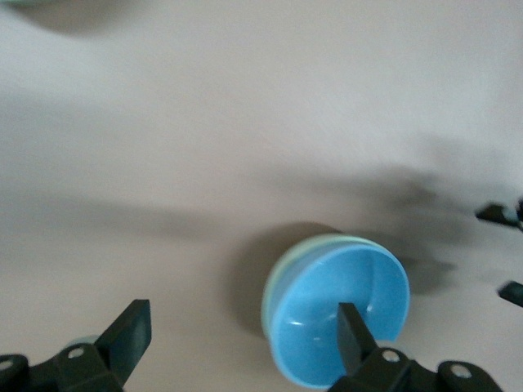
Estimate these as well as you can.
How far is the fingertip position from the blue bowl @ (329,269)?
6.5 in
